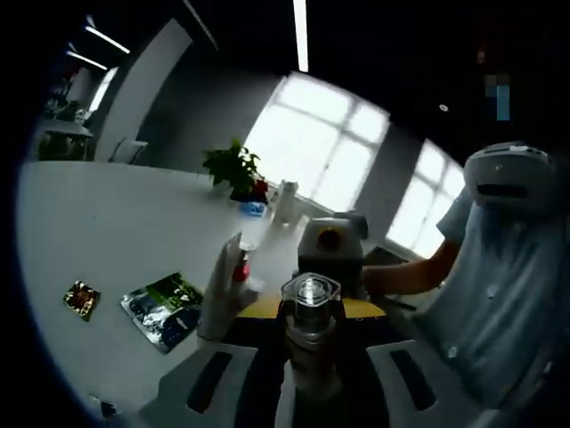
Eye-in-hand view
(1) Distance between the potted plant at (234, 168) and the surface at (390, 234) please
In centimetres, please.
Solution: 221.6
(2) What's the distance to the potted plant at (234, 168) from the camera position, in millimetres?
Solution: 1025
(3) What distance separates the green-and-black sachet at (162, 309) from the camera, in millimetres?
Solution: 209
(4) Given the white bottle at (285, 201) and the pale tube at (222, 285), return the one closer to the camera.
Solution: pale tube
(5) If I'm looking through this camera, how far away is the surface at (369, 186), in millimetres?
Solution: 2369
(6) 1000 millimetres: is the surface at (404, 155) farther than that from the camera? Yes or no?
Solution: yes
